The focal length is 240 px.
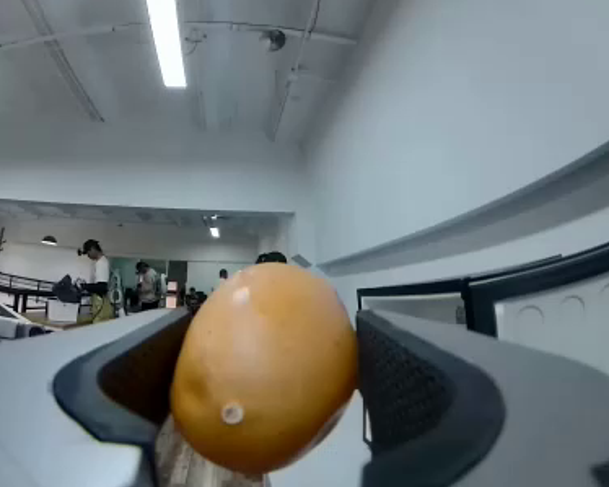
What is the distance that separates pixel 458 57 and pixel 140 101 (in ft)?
9.929

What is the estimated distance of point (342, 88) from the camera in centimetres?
204.2

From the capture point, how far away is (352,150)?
78.73 inches

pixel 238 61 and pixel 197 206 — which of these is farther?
pixel 197 206

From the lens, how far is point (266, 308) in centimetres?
7.8

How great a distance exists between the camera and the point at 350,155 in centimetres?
203.8

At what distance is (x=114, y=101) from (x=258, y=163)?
1965 millimetres

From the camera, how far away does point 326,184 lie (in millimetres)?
2581

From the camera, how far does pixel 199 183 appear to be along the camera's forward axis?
2.705 metres

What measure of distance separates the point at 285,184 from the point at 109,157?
2287 mm

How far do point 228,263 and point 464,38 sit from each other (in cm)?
522.9

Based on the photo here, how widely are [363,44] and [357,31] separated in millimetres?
155

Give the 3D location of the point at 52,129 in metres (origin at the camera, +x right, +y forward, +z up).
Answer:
(-3.281, 1.986, 1.349)

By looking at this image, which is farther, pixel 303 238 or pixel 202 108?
pixel 303 238

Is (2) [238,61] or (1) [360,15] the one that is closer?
(1) [360,15]

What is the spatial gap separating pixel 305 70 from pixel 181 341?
2.477 m

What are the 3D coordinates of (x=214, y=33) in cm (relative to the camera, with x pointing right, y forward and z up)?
(-70.0, 145.8, 170.0)

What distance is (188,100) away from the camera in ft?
7.419

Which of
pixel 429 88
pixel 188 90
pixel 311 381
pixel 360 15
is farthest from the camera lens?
pixel 188 90

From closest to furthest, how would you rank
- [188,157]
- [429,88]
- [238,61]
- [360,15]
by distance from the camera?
1. [429,88]
2. [360,15]
3. [238,61]
4. [188,157]

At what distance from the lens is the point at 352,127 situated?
1969 millimetres

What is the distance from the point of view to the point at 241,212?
2951mm

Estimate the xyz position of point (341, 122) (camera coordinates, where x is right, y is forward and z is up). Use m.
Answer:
(0.373, 2.147, 1.118)
